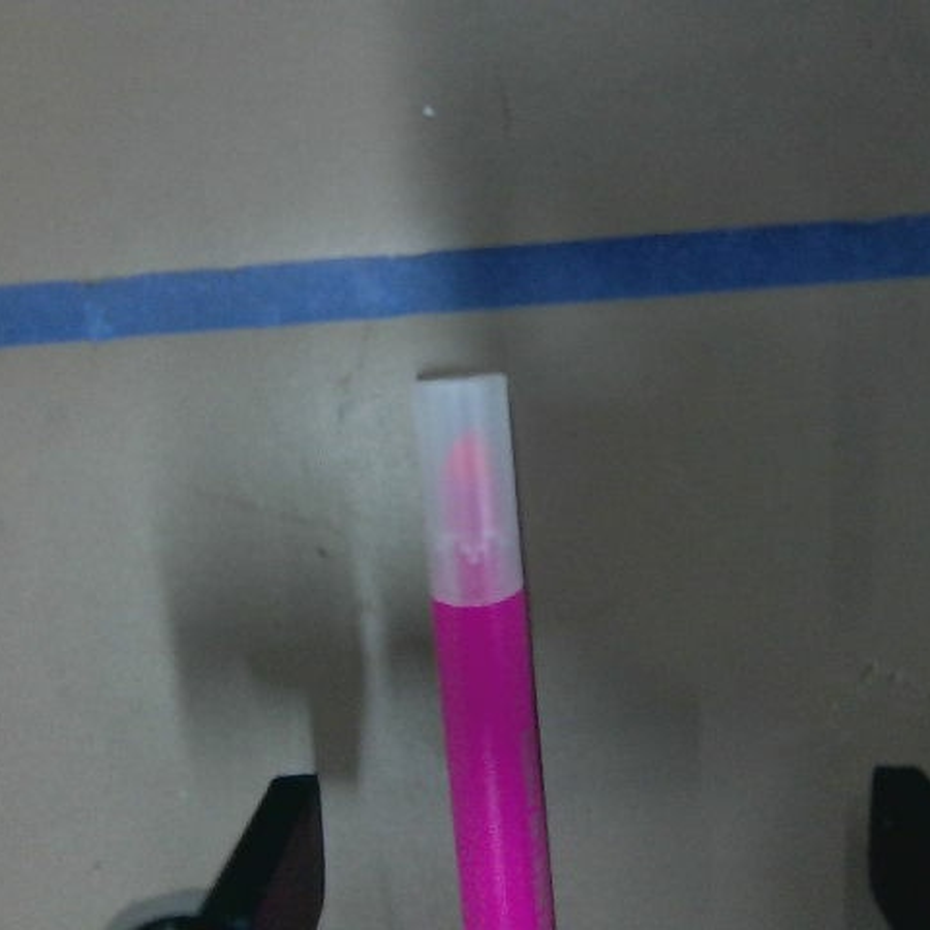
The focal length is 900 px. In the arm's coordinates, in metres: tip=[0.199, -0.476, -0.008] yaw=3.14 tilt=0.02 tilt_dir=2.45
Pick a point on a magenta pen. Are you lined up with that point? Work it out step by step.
Magenta pen: at (483, 638)
Going straight down, the gripper lands at: (588, 780)
Gap right in the image ≈ -0.018 m
Gap up in the image ≈ 0.031 m
Image right, in the arm's axes = (cos(yaw), sin(yaw)) = (cos(3.14), sin(3.14)) = (-1.000, 0.002)
Image up, in the arm's axes = (-sin(yaw), cos(yaw)) = (-0.002, -1.000)
Move = gap right · image right + gap up · image up = -0.018 · (-1.000, 0.002) + 0.031 · (-0.002, -1.000) = (0.018, -0.031) m
Target = tip + move = (0.199, -0.476) + (0.018, -0.031) = (0.217, -0.507) m
Length of the move = √(0.018² + (-0.031)²) = 0.036 m
Lined up (within 0.02 m)? 0.036 ≥ 0.02, so no
